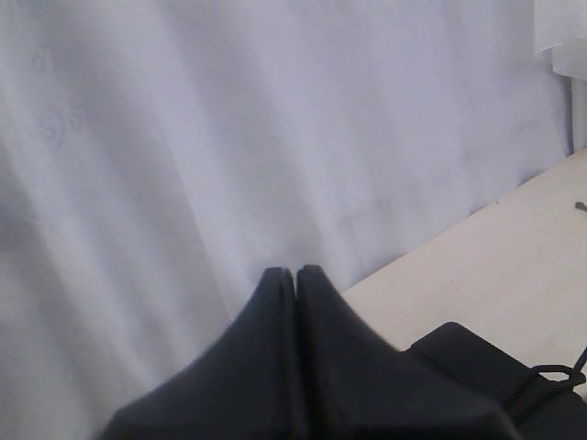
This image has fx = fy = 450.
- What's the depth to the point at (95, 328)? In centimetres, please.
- 56.3 centimetres
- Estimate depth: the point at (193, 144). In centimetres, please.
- 57.8 centimetres
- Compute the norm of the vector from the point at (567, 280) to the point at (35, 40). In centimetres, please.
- 70.1 centimetres
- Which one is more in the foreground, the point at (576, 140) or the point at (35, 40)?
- The point at (35, 40)
